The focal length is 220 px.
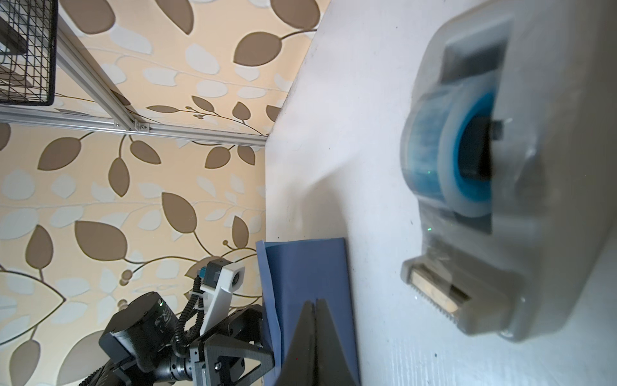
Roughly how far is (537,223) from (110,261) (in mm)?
902

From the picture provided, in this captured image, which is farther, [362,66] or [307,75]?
[307,75]

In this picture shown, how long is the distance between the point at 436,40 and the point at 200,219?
31.64 inches

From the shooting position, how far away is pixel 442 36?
0.084 m

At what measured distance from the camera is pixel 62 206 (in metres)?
0.613

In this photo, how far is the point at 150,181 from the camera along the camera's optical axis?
69.8cm

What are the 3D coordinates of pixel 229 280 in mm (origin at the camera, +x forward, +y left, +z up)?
(298, 119, -120)

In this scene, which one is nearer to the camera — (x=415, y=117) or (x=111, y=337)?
(x=415, y=117)

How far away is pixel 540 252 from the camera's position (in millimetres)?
69

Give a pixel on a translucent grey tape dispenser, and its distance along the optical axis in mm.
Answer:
(500, 200), 73 mm

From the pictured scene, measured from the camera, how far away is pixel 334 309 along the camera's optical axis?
8.47 inches

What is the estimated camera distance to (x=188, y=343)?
0.286m

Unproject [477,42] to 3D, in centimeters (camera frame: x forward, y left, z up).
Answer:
(7.3, -5.4, 4.6)

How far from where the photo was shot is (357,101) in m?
0.224

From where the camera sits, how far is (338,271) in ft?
0.737

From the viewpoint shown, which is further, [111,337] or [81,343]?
[81,343]

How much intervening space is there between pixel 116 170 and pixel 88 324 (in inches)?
16.21

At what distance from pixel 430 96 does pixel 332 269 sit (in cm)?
18.4
